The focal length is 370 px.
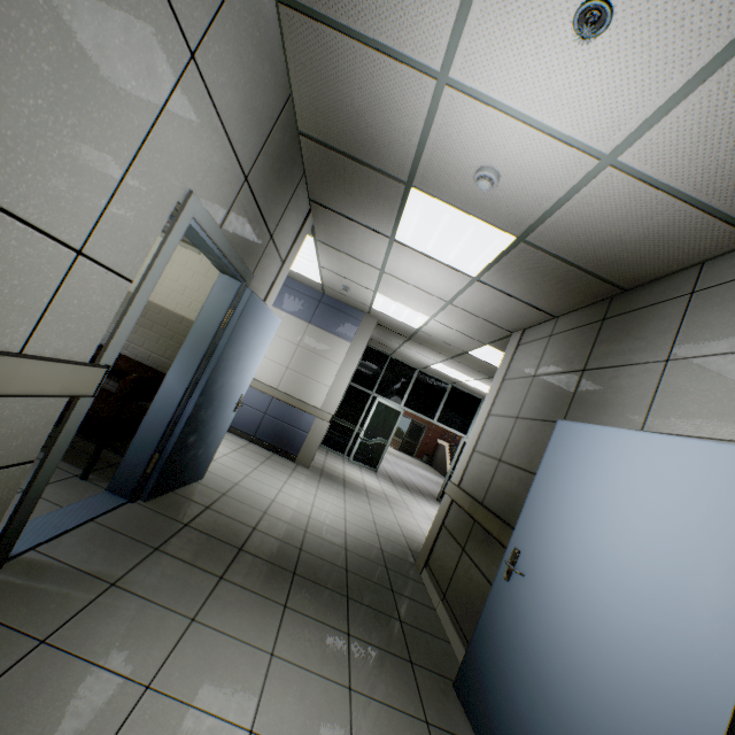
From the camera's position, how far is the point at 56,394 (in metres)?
1.68

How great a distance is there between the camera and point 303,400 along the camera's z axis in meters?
7.31

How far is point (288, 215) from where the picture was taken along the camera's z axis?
363 centimetres

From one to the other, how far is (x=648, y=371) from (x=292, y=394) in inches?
233

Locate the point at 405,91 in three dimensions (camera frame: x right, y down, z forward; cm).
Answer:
(22, -161, 215)

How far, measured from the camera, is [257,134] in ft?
7.96

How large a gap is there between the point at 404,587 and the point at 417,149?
4.04m

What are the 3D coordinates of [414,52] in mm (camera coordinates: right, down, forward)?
(241, -1636, 1907)

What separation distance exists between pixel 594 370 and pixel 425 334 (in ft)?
13.8

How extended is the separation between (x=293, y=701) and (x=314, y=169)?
150 inches

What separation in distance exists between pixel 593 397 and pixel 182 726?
3.12m

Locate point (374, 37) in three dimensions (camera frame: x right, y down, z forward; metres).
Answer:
(0.04, -1.73, 1.92)

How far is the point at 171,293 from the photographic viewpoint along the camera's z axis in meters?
4.05

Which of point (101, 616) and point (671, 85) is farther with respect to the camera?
point (101, 616)

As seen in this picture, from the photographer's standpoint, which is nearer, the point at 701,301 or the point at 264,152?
the point at 701,301

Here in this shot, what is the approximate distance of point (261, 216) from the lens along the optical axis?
3.04 m

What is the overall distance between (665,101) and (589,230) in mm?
978

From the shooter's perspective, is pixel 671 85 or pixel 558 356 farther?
pixel 558 356

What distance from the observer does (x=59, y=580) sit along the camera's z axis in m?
1.97

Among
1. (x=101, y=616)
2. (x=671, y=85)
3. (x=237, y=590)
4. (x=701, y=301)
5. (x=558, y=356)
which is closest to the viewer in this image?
(x=671, y=85)

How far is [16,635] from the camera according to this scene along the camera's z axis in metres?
1.59

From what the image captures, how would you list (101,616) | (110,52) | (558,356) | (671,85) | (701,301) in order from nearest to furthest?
1. (110,52)
2. (671,85)
3. (101,616)
4. (701,301)
5. (558,356)

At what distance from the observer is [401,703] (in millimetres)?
2223
